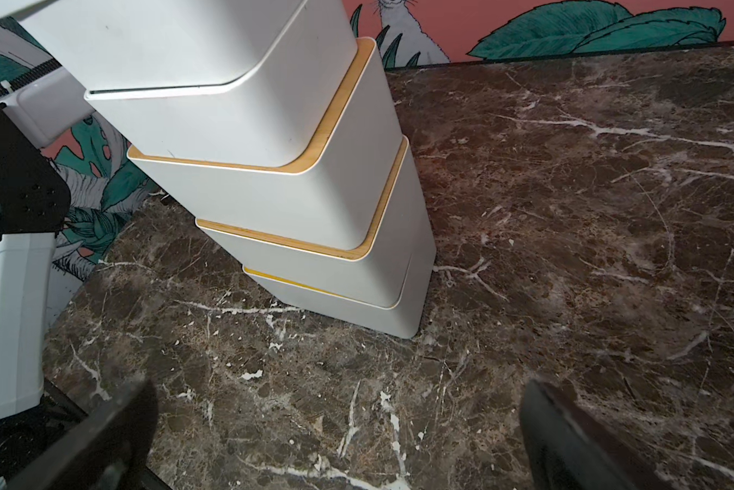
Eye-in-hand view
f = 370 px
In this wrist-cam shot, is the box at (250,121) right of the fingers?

nope

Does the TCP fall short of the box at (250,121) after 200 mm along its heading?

nope

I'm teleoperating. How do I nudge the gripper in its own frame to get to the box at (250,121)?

left: 49 mm, up: 29 mm, forward: 136 mm

